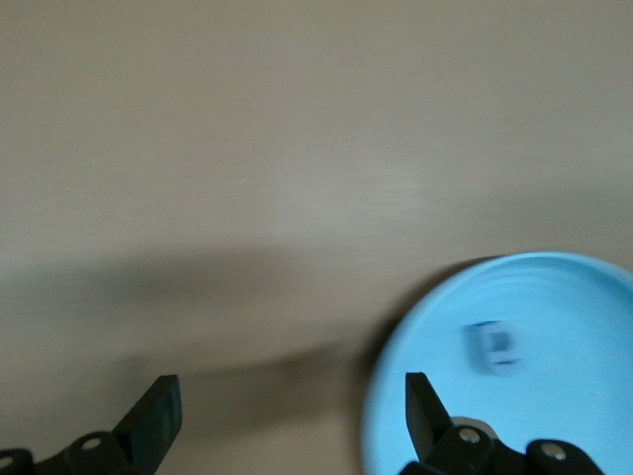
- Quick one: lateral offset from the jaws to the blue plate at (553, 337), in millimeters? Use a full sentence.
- Relative to the jaws, the side-to-side position of the blue plate at (553, 337) is 156 mm right.
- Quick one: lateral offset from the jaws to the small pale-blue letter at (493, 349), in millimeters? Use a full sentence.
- Relative to the jaws, the side-to-side position of the small pale-blue letter at (493, 349) is 114 mm right.
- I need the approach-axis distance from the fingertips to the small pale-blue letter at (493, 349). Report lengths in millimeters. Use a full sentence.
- The gripper's remaining advance to be level with the small pale-blue letter at (493, 349) is 59 mm.
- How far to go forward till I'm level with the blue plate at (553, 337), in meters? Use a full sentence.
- The gripper's remaining advance to be level with the blue plate at (553, 337) is 0.067 m.
